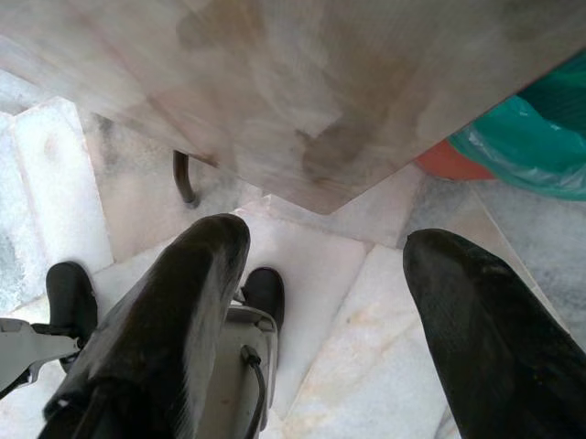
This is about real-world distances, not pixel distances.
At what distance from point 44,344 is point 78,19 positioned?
493mm

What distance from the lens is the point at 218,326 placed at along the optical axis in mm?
83

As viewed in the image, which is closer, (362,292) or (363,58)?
(363,58)

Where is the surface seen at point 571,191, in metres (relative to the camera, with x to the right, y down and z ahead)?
(0.287, -0.024, 0.375)

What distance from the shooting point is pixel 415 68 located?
0.106m

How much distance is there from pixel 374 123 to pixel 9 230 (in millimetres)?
721

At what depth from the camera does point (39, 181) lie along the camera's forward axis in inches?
25.24

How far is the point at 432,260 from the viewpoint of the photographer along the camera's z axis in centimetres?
8.7

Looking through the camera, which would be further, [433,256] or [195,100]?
[195,100]

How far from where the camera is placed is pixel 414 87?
115 millimetres

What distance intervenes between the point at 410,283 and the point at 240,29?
0.322 feet

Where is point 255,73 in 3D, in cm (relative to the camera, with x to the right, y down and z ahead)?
(-1.4, -5.7, 14.9)

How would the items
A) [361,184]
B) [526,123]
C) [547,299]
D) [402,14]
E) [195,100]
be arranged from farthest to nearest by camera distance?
[547,299]
[526,123]
[361,184]
[195,100]
[402,14]

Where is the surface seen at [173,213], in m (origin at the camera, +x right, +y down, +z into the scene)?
(-0.204, -0.003, 0.637)

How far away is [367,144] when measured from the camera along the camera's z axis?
0.578 ft

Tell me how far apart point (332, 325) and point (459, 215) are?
289mm

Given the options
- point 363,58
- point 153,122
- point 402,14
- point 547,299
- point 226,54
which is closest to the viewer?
point 402,14

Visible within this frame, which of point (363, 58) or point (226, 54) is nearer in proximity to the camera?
point (363, 58)

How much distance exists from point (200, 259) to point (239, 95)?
0.126m

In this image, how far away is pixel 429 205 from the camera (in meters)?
0.636

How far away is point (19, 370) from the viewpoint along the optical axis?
0.454 m

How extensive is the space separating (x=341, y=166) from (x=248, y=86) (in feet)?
0.265

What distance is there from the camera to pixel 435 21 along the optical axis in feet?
0.275
